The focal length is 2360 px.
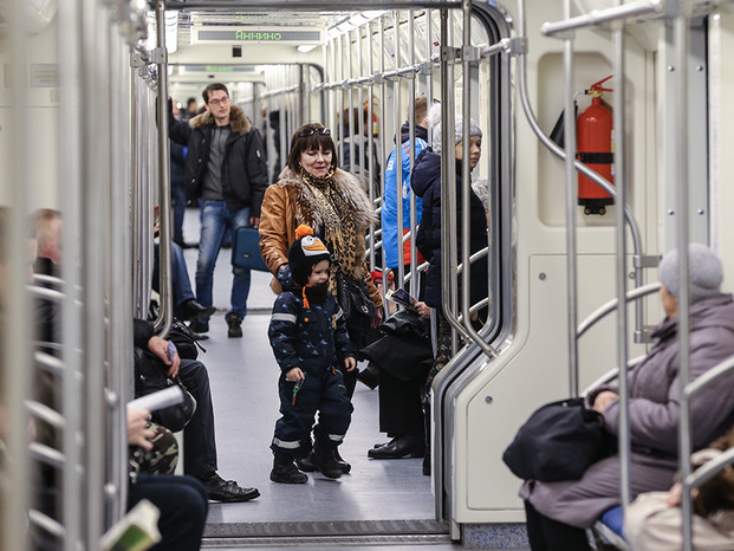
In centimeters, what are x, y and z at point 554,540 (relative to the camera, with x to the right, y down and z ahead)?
(54, 77, 680)

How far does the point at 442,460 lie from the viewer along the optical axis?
9.52 metres

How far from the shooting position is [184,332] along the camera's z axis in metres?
9.69

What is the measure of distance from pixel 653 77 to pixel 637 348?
102cm

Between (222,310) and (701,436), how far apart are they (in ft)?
50.5

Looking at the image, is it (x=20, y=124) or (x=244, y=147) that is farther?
(x=244, y=147)

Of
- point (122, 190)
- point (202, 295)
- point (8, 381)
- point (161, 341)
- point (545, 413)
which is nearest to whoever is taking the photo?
point (8, 381)

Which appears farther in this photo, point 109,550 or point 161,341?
point 161,341

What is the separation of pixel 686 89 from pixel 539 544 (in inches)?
78.8

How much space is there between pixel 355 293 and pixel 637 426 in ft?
17.7

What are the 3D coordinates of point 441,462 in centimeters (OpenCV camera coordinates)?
(30, 76, 951)

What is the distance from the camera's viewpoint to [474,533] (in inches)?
357

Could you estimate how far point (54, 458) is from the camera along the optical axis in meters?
4.50

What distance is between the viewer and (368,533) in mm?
9322

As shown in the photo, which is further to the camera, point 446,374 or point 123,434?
point 446,374

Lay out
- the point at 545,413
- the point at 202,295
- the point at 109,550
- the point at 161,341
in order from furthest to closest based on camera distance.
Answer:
the point at 202,295, the point at 161,341, the point at 545,413, the point at 109,550

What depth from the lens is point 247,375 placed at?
52.0 ft

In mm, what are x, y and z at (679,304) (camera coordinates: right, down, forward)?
(742, 69, 5603)

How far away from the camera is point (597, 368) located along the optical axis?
907 centimetres

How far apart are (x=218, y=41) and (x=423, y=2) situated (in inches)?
456

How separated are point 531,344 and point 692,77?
2018 millimetres

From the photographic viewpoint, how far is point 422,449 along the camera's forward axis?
468 inches

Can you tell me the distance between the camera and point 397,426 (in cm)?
1171
